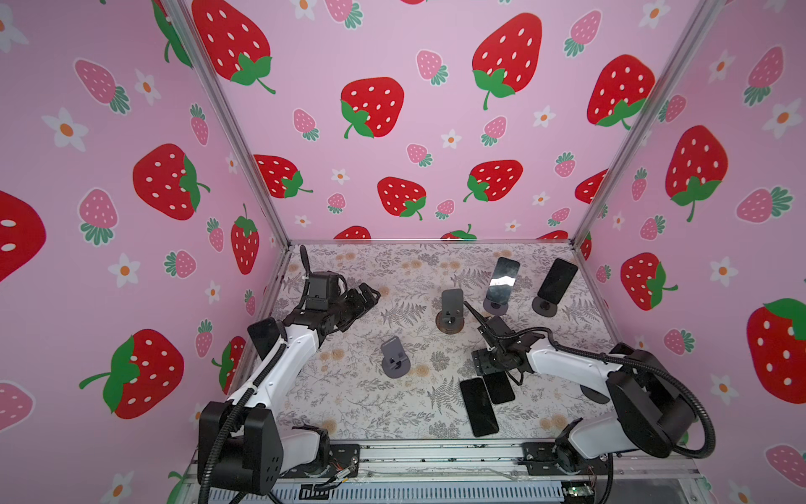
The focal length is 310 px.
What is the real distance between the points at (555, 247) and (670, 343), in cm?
51.2
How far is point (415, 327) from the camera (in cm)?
99.6
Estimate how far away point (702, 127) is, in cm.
72.5
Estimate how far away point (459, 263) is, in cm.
116.5
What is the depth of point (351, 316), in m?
0.75
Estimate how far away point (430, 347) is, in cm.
95.1
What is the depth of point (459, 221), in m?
1.20
